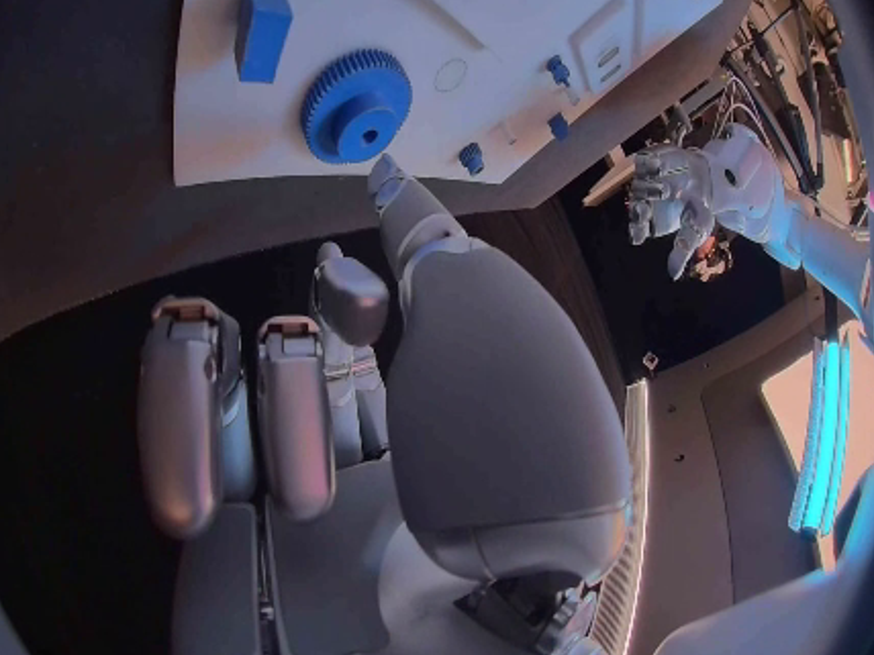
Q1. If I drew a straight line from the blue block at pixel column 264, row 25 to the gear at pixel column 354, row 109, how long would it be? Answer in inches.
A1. 2.5 in

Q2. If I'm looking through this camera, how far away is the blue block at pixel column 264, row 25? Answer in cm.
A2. 5.7 cm

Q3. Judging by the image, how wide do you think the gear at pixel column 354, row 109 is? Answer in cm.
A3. 5.7 cm

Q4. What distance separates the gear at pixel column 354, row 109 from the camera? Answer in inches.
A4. 4.6 in

